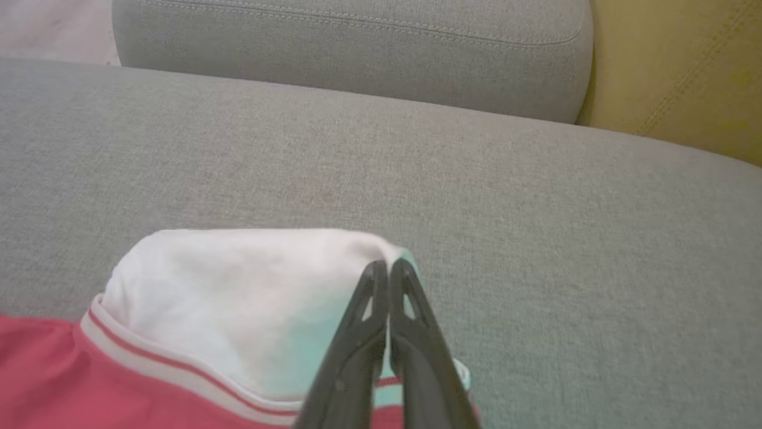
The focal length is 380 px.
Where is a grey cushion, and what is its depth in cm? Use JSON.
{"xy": [353, 13], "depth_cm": 38.3}
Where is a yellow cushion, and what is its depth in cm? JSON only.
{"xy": [733, 52], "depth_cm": 28.8}
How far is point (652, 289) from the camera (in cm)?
19.6
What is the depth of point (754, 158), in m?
0.35
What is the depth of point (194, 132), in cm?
24.3
